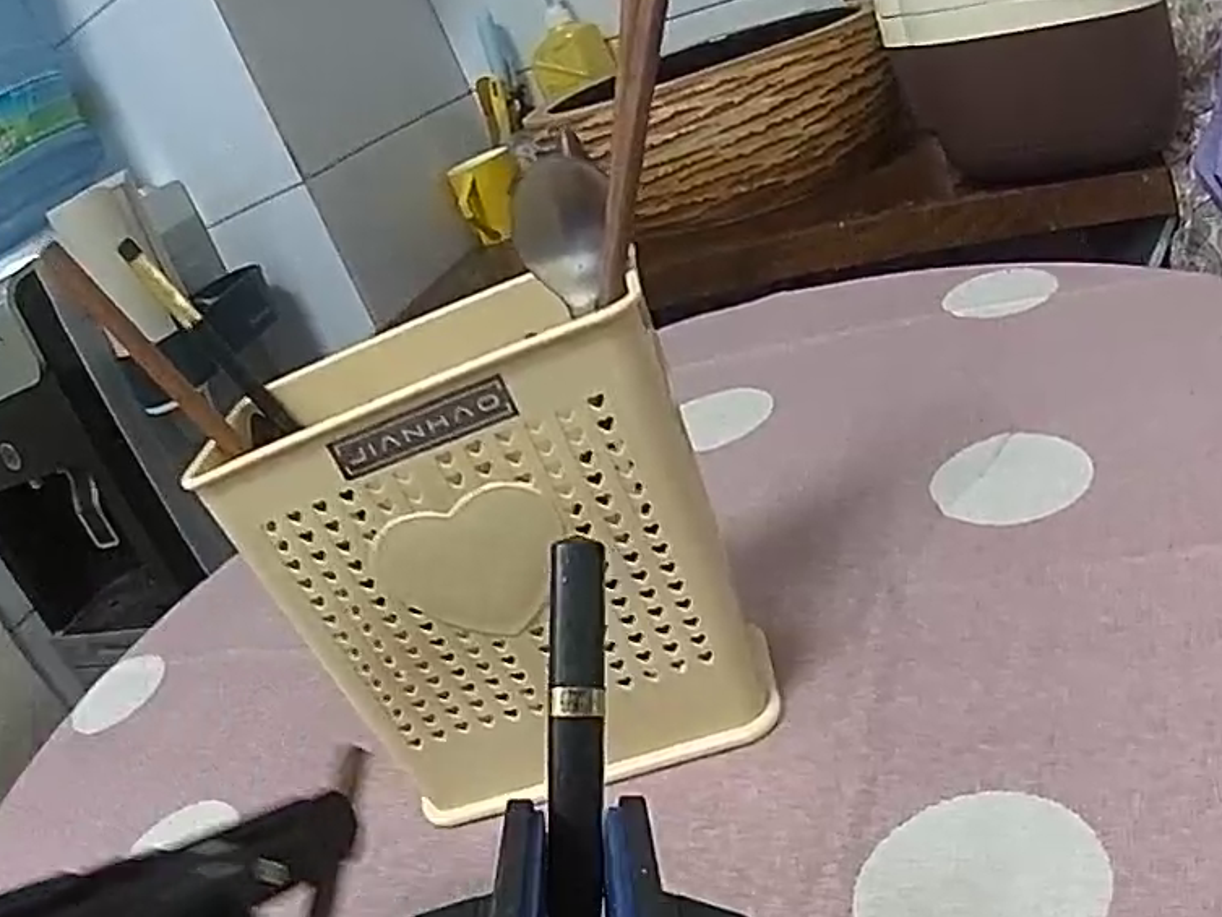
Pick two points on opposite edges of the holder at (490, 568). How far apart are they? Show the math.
Actual size ≈ 13.3 cm
Edges: (294, 628), (702, 487)
Size in the image = √((702 - 294)² + (628 - 487)²) = 432 px
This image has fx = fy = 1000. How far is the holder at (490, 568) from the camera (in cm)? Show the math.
Depth = focal length · actual size / size in the image = 1000 · 13.3 / 432 = 30.8 cm
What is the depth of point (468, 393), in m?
0.260
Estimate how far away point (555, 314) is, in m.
0.315
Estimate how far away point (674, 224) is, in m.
0.864
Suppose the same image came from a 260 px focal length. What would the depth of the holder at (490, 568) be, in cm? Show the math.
Depth = focal length · actual size / size in the image = 260 · 13.3 / 432 = 8.0 cm
